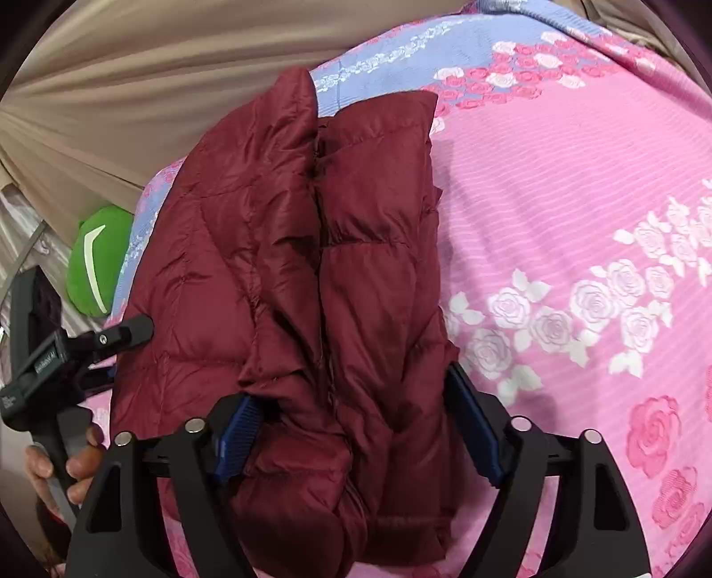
<question>Looking at this photo, what's the depth of the spot at (374,275)? [meters]</question>
<answer>About 0.108 m.</answer>
<question>Work out how far the spot at (482,462) is from the spot at (487,183). [meters]</question>
<answer>About 0.162 m.</answer>
<question>How far does the spot at (494,202) lie from the point of view of this shot? [meters]</question>
<answer>About 0.148 m.</answer>
<question>How far does the spot at (317,66) lie from the point of view of this shot? [meters]</question>
<answer>About 0.430 m.</answer>
<question>how far past the spot at (482,462) is the spot at (498,395), depth-wise
[meters]</question>
<answer>About 0.035 m.</answer>
